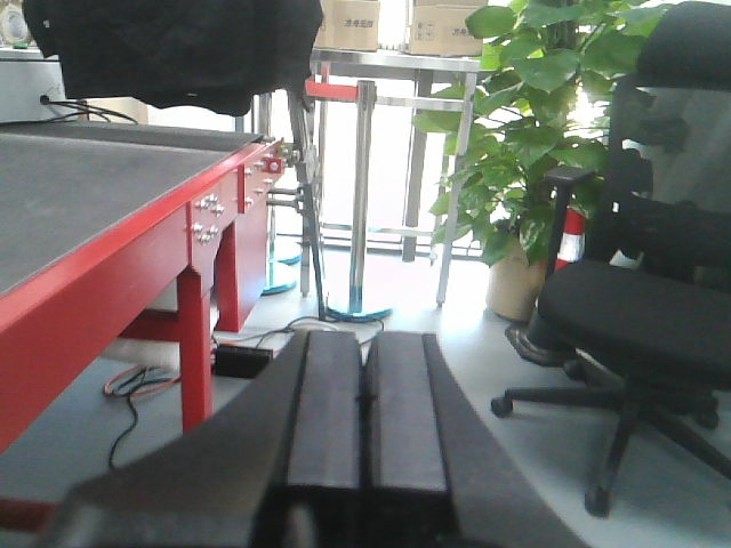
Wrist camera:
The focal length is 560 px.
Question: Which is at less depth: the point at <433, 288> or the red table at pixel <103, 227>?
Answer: The red table at pixel <103, 227>, I think.

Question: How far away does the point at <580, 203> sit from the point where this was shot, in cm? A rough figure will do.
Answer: 177 cm.

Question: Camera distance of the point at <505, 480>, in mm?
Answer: I'd say 73 mm.

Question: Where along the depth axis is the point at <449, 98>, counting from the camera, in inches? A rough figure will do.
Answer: I'd estimate 80 in.

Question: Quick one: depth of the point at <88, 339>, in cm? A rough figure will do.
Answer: 50 cm, roughly.

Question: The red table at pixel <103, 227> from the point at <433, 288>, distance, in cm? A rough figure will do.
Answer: Around 200 cm, point to point.

